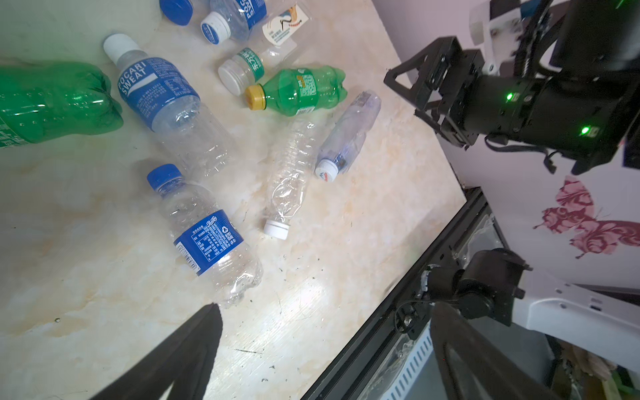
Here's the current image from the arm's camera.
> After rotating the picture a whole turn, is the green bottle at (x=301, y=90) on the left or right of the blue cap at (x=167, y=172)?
right
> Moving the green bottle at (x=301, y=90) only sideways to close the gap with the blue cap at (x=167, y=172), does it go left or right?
left
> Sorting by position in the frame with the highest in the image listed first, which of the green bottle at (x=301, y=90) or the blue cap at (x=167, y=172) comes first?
the green bottle
